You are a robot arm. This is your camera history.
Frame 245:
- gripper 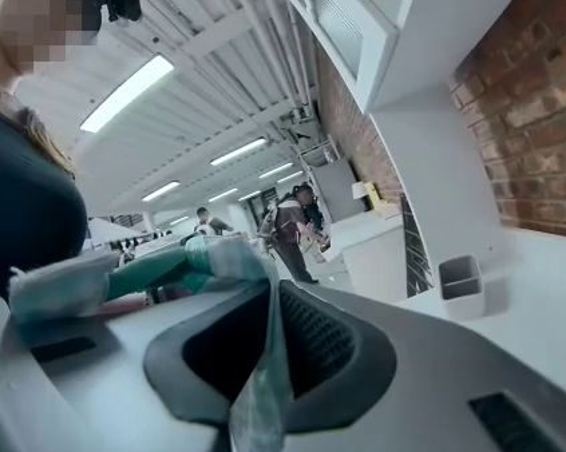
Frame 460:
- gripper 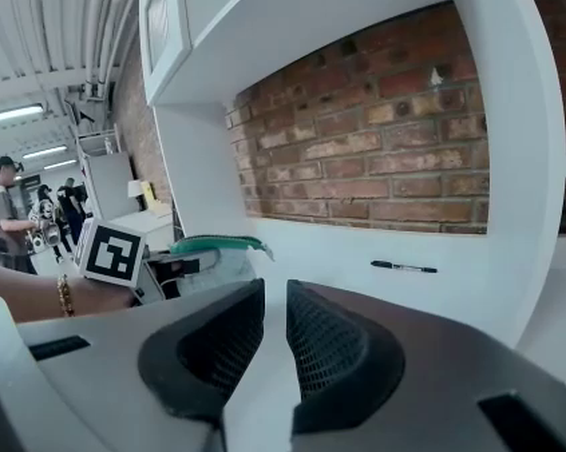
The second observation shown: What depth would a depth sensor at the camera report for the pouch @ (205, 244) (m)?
Its depth is about 0.31 m.
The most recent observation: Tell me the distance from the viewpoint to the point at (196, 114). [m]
It's 0.54 m away.
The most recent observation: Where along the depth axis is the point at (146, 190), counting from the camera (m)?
That's 1.82 m.
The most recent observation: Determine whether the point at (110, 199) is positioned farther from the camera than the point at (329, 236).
Yep.
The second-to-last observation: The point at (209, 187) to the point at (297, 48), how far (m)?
Just about 3.16 m.
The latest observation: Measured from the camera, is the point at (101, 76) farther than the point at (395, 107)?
Yep.
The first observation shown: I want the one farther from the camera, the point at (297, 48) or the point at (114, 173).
The point at (114, 173) is further away.
